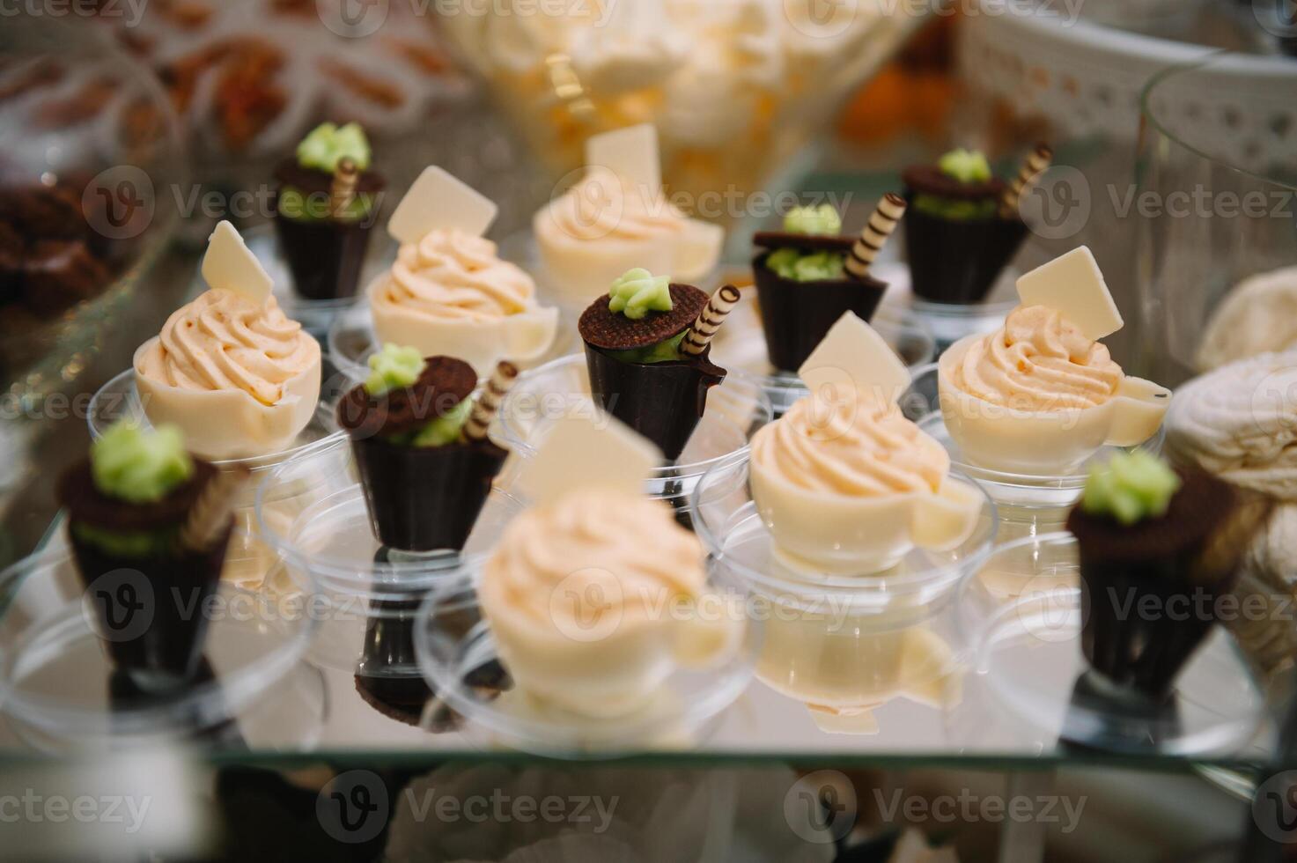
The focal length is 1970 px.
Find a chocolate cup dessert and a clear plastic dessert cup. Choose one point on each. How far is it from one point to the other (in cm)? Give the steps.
Chocolate cup dessert: at (1159, 583), depth: about 47.4 cm
Clear plastic dessert cup: at (564, 727), depth: about 47.4 cm
Offset across the image: about 14.7 cm
Depth offset = 47.4 - 47.4 = 0.0 cm
Distance = sqrt(offset across the image^2 + depth offset^2) = sqrt(14.7^2 + 0.0^2) = 14.7 cm
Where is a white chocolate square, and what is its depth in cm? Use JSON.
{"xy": [588, 457], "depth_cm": 48.8}
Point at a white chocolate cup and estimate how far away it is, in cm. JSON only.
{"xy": [1044, 426], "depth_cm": 56.8}
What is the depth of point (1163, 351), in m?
0.643
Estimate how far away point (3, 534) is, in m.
0.551
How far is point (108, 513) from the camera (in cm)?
47.4
